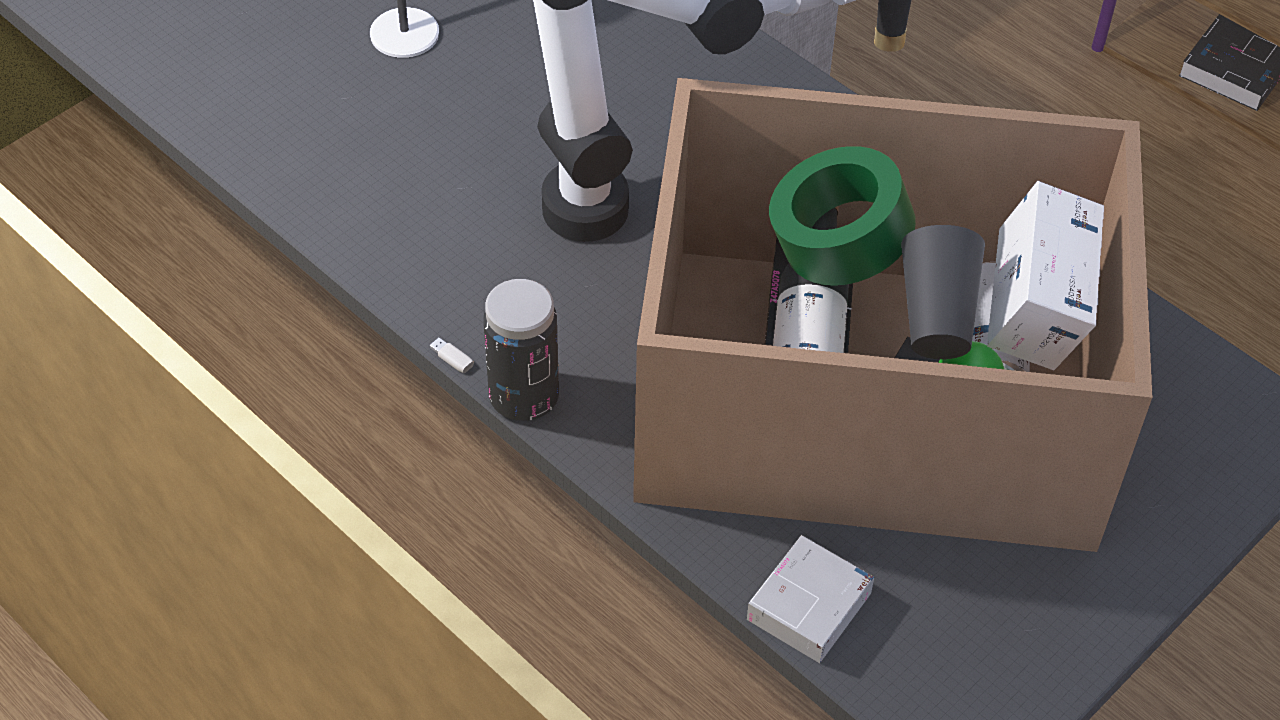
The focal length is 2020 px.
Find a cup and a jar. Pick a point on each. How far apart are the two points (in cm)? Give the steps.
Cup: at (942, 288), depth ≈ 164.2 cm
Jar: at (521, 349), depth ≈ 172.1 cm
Offset across the image ≈ 35.0 cm
Depth offset = 172.1 − 164.2 = 7.9 cm
Total distance = √(offset across the image² + depth offset²) = √(35.0² + 7.9²) = 35.9 cm
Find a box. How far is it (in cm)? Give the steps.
Position in the image: (810, 598)
Edges: (780, 638), (839, 557)
Apparent size = √((839 − 780)² + (638 − 557)²) = 100 px
Actual size ≈ 8.7 cm
Depth = focal length × actual size / apparent size = 2020 × 8.7 / 100 = 175.7 cm
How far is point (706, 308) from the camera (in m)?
1.888
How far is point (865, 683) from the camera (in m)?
1.650
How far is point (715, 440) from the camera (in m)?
1.671
